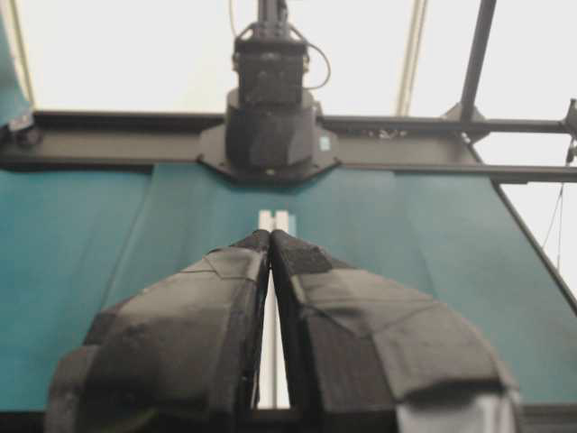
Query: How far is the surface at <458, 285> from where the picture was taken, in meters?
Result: From the viewpoint of this photo, the surface at <458, 285> is 0.531m away.
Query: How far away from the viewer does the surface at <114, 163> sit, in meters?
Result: The camera sees the surface at <114, 163> at a depth of 0.703m.
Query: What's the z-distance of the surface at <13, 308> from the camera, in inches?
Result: The distance from the camera to the surface at <13, 308> is 18.7in.
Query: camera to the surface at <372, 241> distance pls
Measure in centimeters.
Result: The surface at <372, 241> appears at a camera distance of 56.3cm.
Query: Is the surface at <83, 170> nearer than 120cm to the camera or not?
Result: yes
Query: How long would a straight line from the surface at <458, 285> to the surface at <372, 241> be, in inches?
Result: A straight line from the surface at <458, 285> to the surface at <372, 241> would be 3.5in long.
